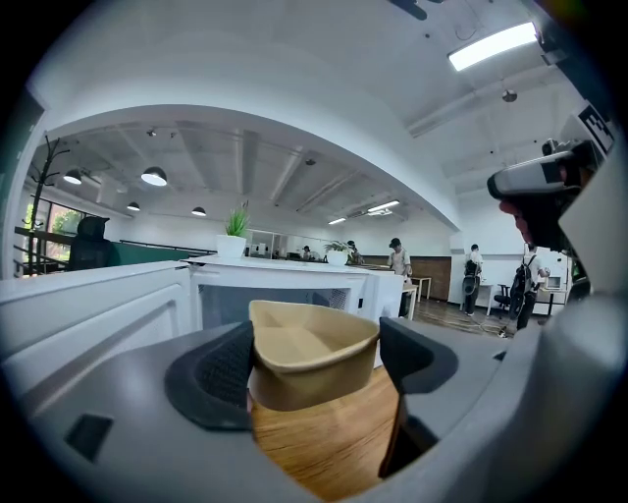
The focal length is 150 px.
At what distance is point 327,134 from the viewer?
1203 mm

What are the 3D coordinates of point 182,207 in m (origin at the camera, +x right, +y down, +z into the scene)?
(-4.987, -1.615, 4.298)

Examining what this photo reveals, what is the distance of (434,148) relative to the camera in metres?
2.210

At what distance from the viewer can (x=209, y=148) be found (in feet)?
9.370

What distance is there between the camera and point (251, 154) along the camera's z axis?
3319mm

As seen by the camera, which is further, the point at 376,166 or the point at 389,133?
the point at 389,133

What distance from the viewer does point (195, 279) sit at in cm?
17.4

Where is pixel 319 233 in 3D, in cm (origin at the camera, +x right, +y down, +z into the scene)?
(17.3, -78.6, 654.4)

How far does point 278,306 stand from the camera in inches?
6.12

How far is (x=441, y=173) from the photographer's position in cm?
254.2

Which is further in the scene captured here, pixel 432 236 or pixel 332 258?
pixel 432 236

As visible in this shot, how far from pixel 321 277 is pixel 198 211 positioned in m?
5.673

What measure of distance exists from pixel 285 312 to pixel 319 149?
1601mm

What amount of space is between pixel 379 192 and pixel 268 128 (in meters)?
4.044

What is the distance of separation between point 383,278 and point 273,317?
0.235m

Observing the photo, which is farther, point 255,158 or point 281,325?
point 255,158

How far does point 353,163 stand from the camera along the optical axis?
1.486 metres
